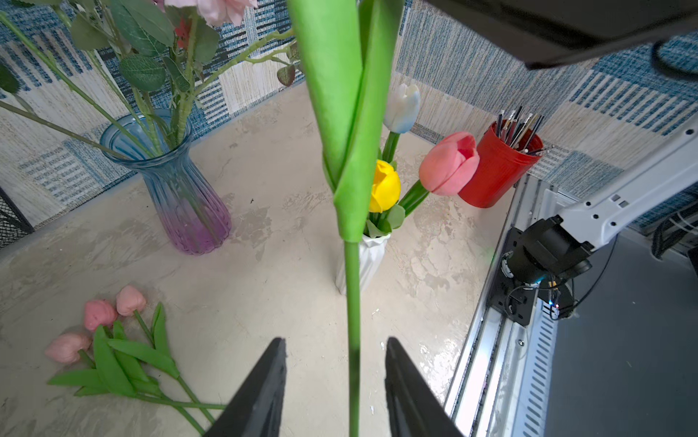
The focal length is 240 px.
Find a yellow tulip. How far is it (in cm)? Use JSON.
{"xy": [386, 179], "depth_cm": 16.1}
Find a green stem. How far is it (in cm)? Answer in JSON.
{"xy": [151, 399], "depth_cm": 31.9}
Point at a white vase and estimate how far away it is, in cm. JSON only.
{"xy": [372, 246], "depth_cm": 30.5}
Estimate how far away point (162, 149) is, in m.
0.330
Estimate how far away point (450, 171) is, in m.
0.168
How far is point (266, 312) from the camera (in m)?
0.408
